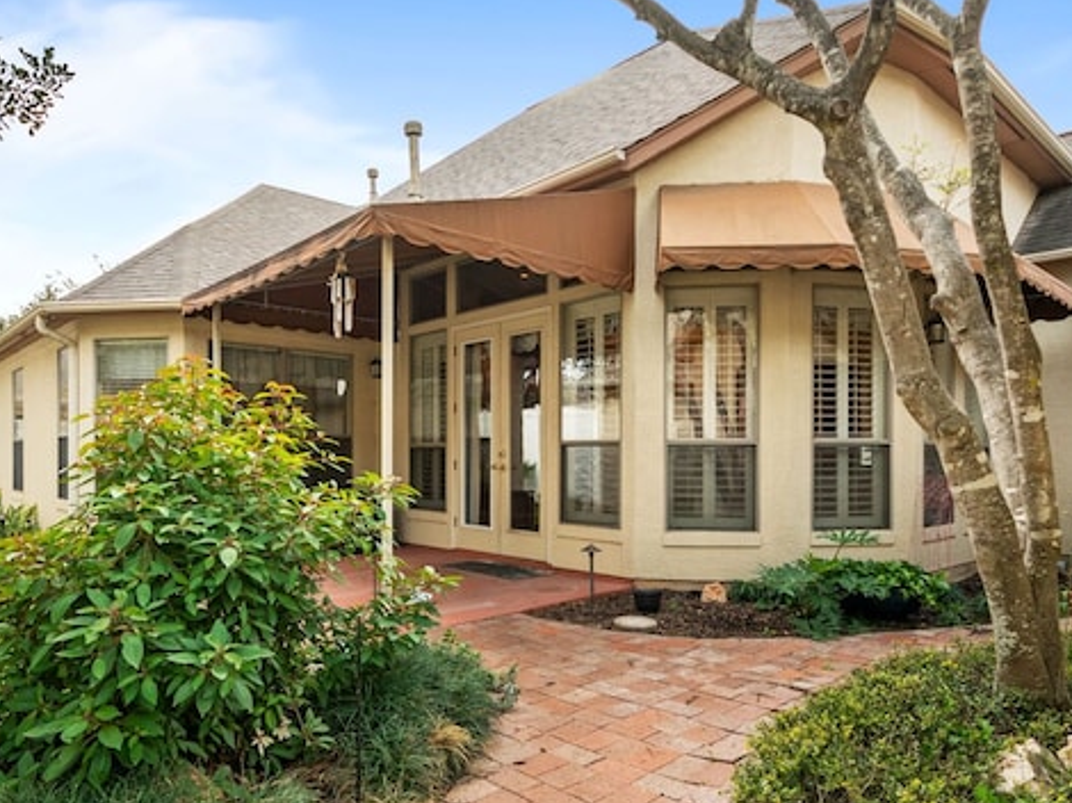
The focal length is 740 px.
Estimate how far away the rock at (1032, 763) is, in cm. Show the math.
Opposite edges: (993, 770), (1061, 770)
Real size ≈ 24.3 cm
Apparent size = 1061 - 993 = 68 px
Depth = focal length × real size / apparent size = 740 × 24.3 / 68 = 264.4 cm
